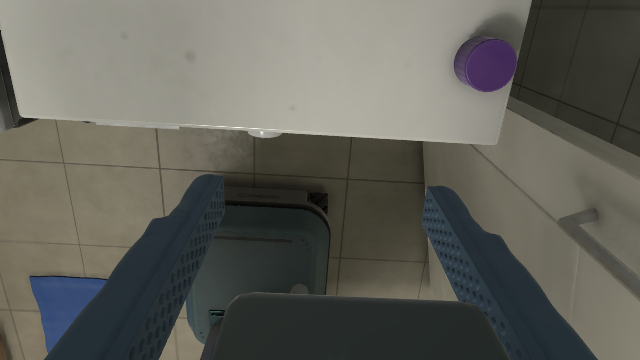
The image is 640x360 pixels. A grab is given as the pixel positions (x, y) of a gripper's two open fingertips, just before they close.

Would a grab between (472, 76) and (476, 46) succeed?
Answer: No

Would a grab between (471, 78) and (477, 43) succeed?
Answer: No

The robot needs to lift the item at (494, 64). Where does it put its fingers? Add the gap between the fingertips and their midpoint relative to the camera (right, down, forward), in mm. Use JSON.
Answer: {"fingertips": [[465, 94], [496, 28]], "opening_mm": 78, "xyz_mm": [185, -135, 475]}

